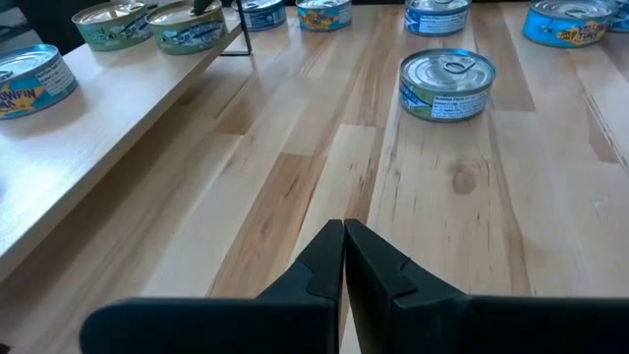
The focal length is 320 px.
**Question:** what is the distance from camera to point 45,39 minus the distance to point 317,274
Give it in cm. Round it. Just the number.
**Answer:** 241

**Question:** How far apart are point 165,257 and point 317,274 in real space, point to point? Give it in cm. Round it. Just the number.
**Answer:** 19

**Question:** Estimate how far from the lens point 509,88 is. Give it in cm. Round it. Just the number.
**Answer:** 32

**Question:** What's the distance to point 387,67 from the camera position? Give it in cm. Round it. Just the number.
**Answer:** 38

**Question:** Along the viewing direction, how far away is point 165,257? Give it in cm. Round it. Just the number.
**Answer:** 22

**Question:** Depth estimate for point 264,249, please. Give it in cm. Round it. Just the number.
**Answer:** 22

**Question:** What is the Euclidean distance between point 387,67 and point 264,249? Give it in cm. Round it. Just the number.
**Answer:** 27

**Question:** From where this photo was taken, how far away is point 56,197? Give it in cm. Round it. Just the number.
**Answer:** 21

